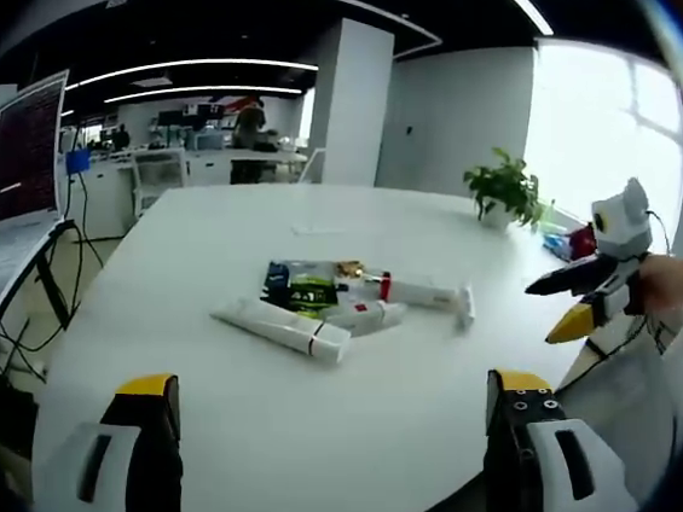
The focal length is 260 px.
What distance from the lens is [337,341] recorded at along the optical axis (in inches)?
10.72

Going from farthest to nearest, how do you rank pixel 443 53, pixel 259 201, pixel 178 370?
pixel 443 53 → pixel 259 201 → pixel 178 370

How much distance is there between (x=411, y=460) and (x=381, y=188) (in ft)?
4.146

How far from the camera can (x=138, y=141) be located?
3.783m

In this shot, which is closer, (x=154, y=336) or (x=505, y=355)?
(x=154, y=336)

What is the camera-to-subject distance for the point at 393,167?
11.986 feet

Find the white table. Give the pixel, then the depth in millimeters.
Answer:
(207, 452), 148 millimeters

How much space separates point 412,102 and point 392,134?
640 millimetres

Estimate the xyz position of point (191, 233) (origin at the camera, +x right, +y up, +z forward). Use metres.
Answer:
(-0.353, 0.054, 0.529)

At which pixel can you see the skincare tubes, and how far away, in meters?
(304, 327), 0.286 meters

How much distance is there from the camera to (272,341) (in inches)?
11.48

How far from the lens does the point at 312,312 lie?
349 mm

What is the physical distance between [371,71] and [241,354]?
322.8cm

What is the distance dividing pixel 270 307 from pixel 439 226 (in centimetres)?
70.5

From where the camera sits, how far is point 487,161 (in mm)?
2308

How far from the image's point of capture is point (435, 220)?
2.964 ft

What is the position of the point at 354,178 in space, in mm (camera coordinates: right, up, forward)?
(169, 971, 3092)

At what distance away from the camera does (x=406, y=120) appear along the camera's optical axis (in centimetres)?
325.3

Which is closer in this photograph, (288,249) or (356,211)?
(288,249)
